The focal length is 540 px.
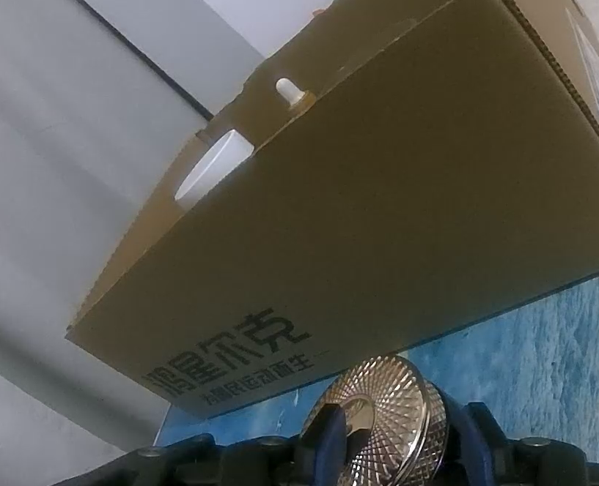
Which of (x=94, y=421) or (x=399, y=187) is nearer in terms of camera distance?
(x=399, y=187)

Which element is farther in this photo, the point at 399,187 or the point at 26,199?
the point at 26,199

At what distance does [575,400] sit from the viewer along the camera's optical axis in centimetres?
17.8

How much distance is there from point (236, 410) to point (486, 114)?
0.270 metres

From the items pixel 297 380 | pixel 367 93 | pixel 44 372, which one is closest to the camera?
pixel 367 93

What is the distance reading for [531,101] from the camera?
0.158 meters

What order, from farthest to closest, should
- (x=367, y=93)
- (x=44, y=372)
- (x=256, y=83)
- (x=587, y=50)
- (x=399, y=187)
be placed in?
(x=44, y=372) > (x=256, y=83) > (x=587, y=50) > (x=399, y=187) > (x=367, y=93)

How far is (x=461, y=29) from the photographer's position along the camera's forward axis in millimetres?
149

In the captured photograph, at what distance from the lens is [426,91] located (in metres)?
0.166

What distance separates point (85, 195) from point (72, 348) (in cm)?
39.3

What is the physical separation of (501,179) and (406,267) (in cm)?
6.1

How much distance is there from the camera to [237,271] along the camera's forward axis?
25.6 cm

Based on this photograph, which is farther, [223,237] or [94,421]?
[94,421]

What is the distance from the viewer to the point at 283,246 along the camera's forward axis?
0.235m

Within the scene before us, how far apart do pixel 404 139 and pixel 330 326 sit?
0.384 ft

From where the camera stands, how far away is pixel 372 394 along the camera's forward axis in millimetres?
158

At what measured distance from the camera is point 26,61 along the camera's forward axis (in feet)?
4.152

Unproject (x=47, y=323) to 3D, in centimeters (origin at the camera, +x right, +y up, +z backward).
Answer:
(-54.4, -15.8, -107.5)

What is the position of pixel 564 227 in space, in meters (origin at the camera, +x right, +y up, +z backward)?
(0.099, 0.007, -0.189)

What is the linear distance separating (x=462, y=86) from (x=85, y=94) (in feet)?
4.560

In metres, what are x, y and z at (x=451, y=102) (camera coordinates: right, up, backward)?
(0.047, 0.045, -0.167)

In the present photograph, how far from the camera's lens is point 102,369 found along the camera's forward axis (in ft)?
3.701

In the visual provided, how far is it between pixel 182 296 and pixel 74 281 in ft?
3.471
